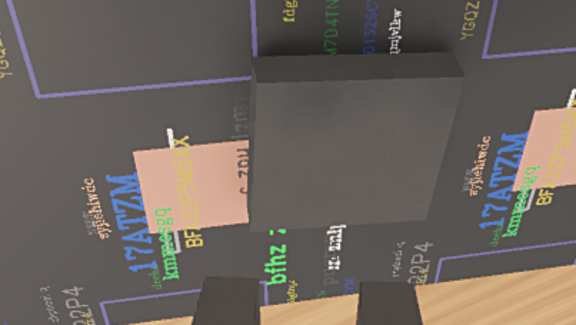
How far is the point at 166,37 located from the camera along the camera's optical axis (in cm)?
15.5

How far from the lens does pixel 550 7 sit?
164 millimetres

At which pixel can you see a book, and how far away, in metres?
[135, 103], 0.165 metres

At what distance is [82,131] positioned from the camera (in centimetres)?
16.8

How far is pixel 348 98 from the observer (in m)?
0.16

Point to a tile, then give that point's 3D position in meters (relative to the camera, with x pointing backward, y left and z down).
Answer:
(348, 138), at (-0.169, -0.014, -0.005)

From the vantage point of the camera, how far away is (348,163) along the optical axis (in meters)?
0.17

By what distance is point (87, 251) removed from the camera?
195 millimetres

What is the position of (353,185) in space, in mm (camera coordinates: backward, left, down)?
(-179, -16, 5)

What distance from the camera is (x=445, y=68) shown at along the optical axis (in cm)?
16.3

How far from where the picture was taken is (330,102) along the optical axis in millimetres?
161
